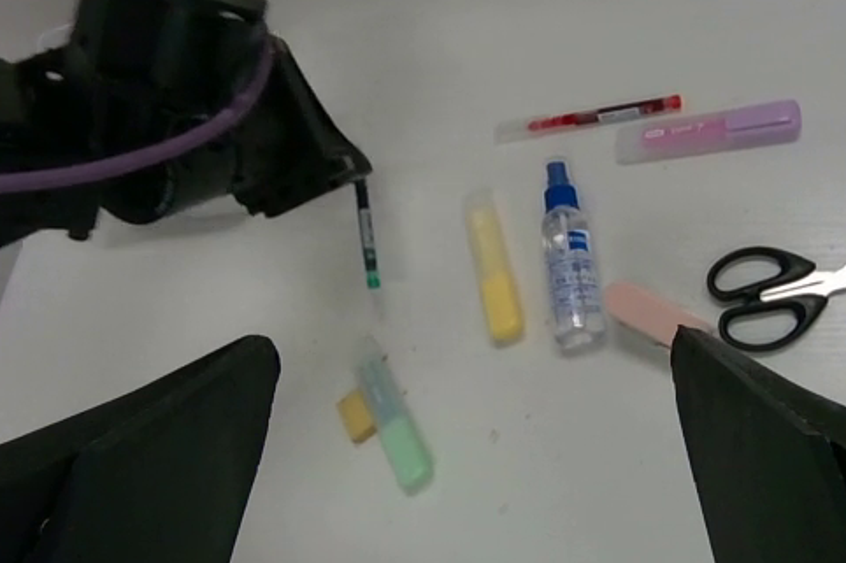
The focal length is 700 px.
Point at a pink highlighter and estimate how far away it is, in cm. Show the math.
Pixel: (767, 123)
Edge pixels: (616, 145), (801, 119)
Span in pixels = √((801 - 616)² + (145 - 119)²) = 187 px
True span ≈ 12.0 cm
Depth = focal length × true span / span in pixels = 700 × 12.0 / 187 = 44.9 cm
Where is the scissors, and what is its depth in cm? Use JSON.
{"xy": [799, 290], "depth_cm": 40.0}
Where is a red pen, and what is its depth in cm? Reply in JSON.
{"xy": [518, 130], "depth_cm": 53.2}
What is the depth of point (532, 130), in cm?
52.3
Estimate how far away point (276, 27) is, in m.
0.71
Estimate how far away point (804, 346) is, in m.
0.39
